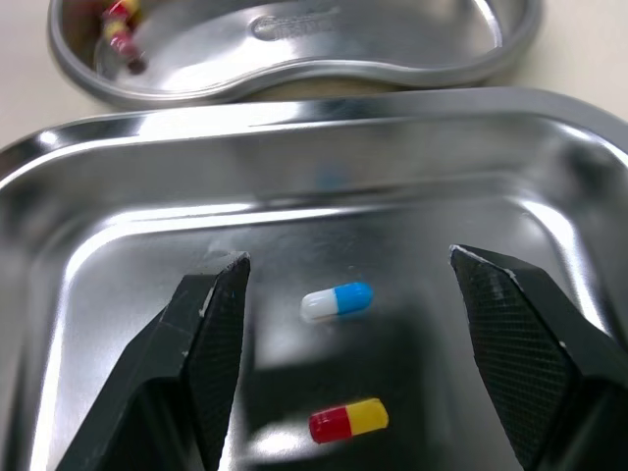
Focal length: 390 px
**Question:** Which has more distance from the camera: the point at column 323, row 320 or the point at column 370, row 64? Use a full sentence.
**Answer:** Looking at the point at column 370, row 64 and the point at column 323, row 320, the one further back is the point at column 370, row 64.

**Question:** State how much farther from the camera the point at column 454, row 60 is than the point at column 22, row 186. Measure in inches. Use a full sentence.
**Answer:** The difference in camera distance, the point at column 454, row 60 minus the point at column 22, row 186, is 1.9 inches.

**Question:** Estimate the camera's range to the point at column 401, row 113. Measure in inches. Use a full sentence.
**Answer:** Along the camera's viewing axis, the point at column 401, row 113 is 4.6 inches out.

